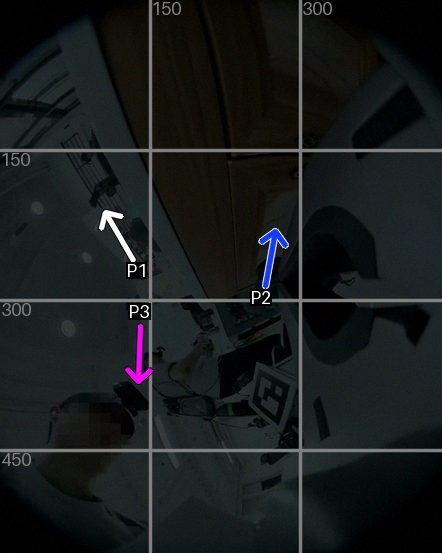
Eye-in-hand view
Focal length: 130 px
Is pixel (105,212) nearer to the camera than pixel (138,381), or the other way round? pixel (138,381)
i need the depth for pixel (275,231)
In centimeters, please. 21.2 centimeters
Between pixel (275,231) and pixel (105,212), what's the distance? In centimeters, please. 644.4 centimeters
